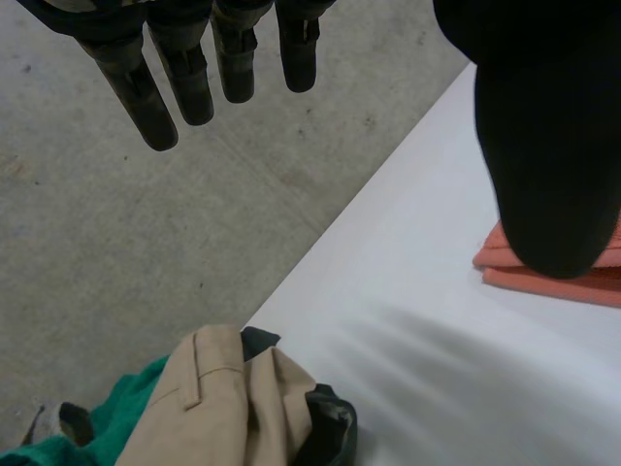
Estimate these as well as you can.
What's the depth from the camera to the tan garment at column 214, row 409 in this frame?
I'd say 0.227 metres.
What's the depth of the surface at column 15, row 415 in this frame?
I'd say 0.543 metres.
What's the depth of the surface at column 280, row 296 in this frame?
I'd say 0.615 metres.
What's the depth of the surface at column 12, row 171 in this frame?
I'd say 0.532 metres.
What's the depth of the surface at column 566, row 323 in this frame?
I'd say 0.211 metres.
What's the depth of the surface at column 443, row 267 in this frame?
I'd say 0.333 metres.
